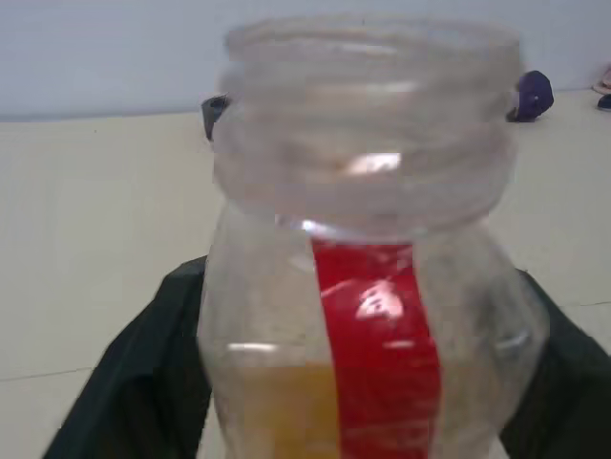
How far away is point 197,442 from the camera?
0.072 meters

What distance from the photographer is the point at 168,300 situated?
0.219ft

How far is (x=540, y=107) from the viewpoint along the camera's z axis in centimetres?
43.4

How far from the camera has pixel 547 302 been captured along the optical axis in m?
0.077

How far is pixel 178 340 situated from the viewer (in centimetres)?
6.3

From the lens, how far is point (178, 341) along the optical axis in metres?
0.063
